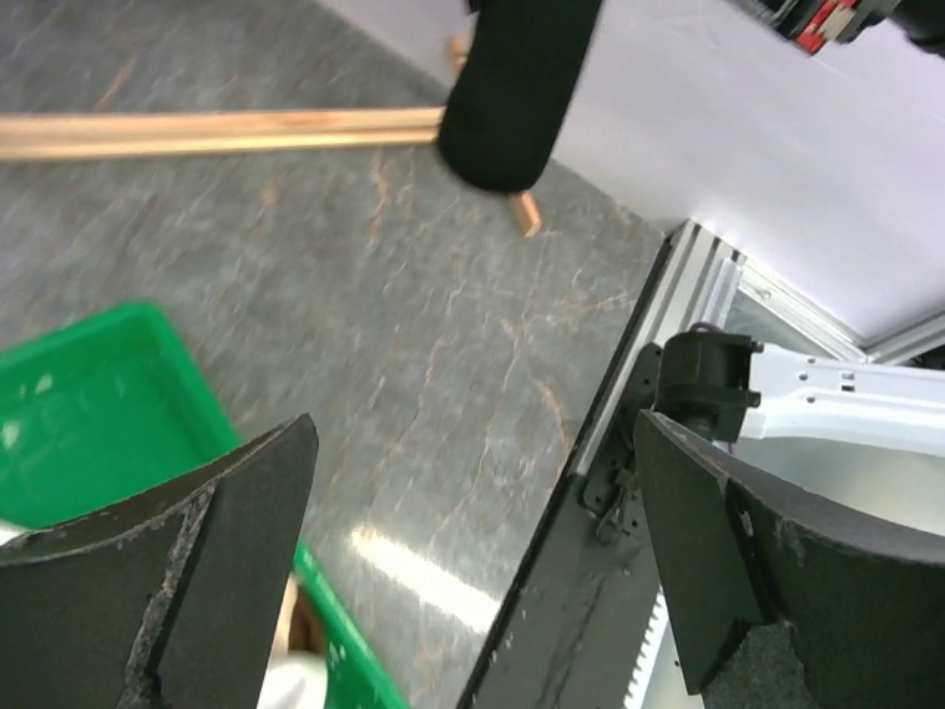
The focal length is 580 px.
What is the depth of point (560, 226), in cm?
65.2
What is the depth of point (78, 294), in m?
0.453
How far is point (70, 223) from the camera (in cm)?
47.3
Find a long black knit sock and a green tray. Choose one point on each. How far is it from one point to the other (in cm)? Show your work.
Long black knit sock: at (510, 96), depth ≈ 22.7 cm
Green tray: at (110, 412), depth ≈ 42.1 cm
Difference in the image plane ≈ 31.8 cm
Depth difference = 42.1 - 22.7 = 19.4 cm
Straight-line distance = √(difference in the image plane² + depth difference²) = √(31.8² + 19.4²) = 37.3 cm
